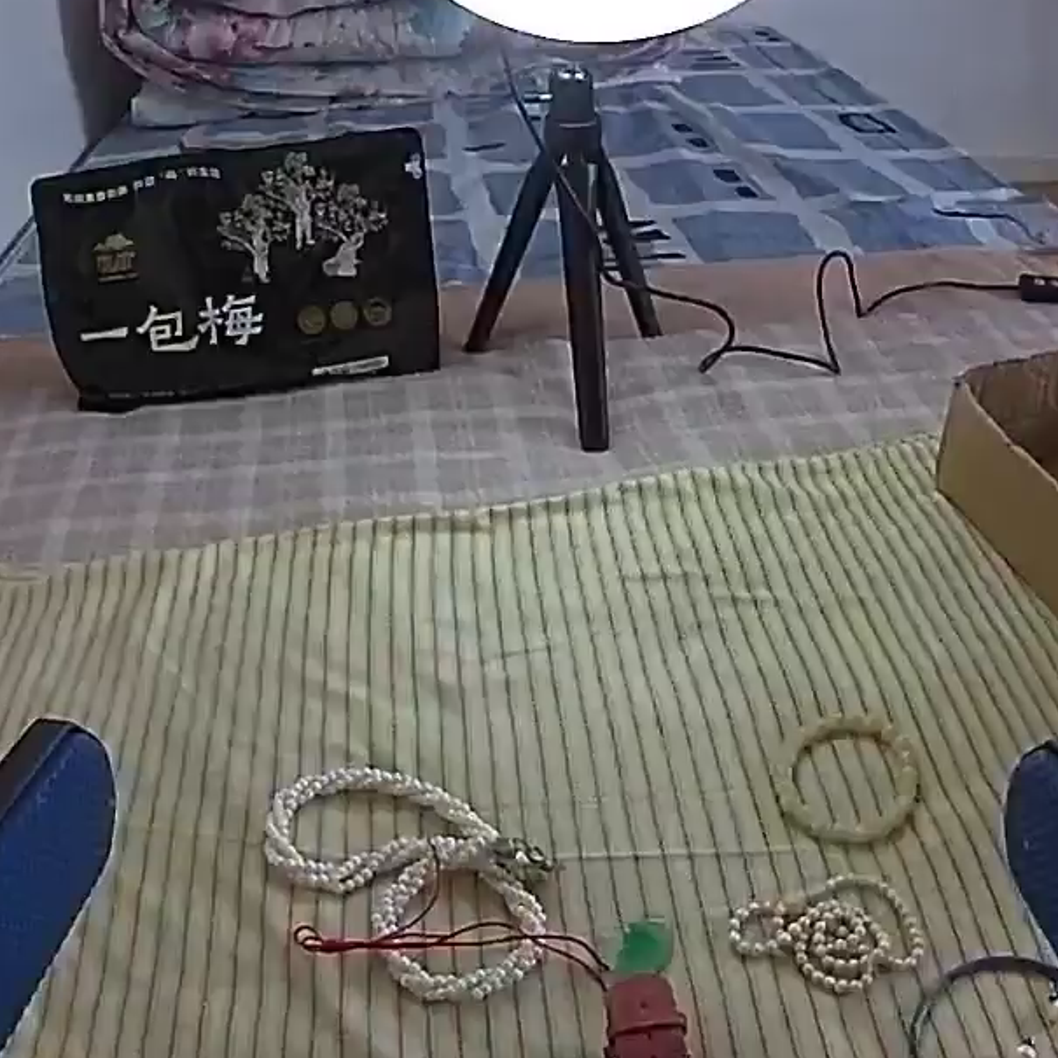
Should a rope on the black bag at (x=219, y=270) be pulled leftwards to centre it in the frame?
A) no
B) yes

A

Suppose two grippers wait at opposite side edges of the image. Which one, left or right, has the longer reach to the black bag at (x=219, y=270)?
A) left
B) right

B

